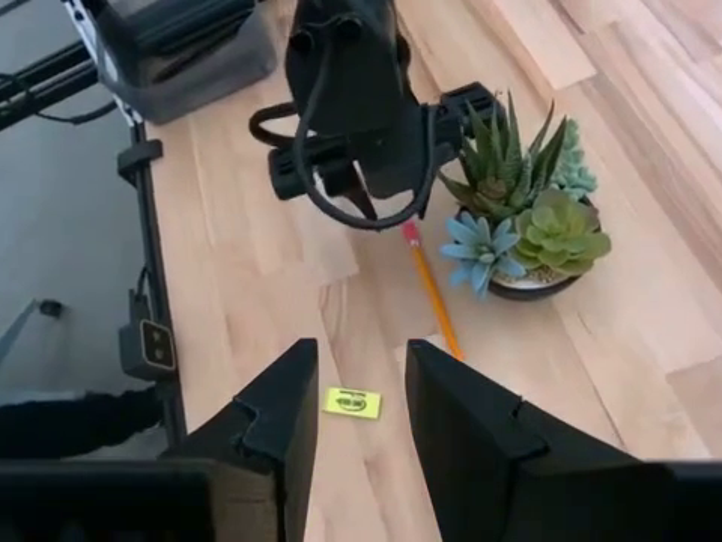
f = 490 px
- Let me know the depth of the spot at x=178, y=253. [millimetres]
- About 506 millimetres
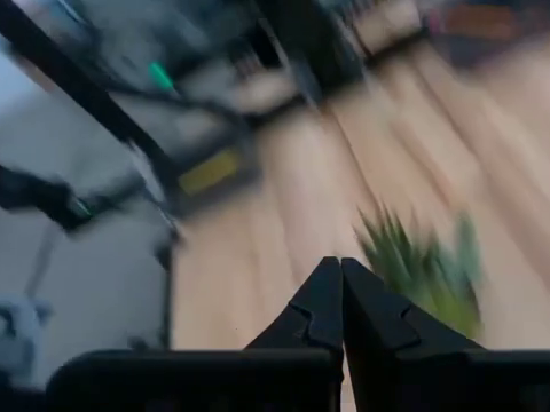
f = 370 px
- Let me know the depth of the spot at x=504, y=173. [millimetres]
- About 425 millimetres
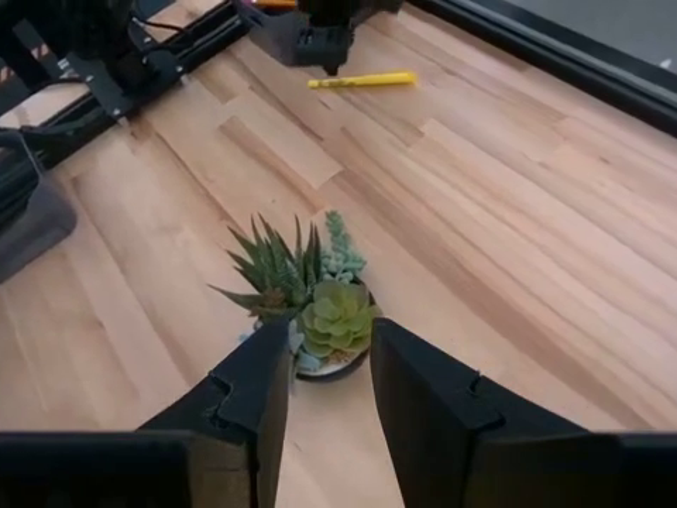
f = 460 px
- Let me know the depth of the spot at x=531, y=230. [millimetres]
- About 462 millimetres
